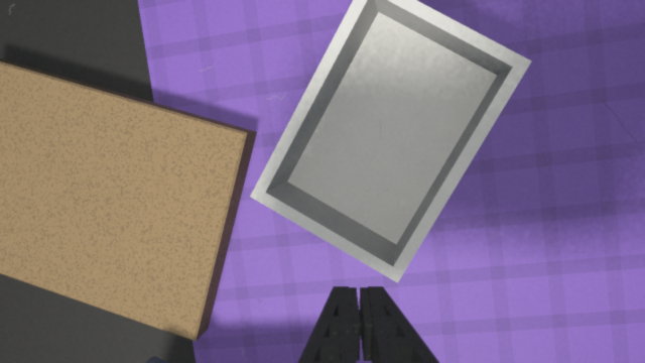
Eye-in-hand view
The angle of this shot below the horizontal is 78 degrees.
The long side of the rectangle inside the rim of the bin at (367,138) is 3 in.
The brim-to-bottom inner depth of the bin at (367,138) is 1 in.
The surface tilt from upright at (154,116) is 90 degrees.
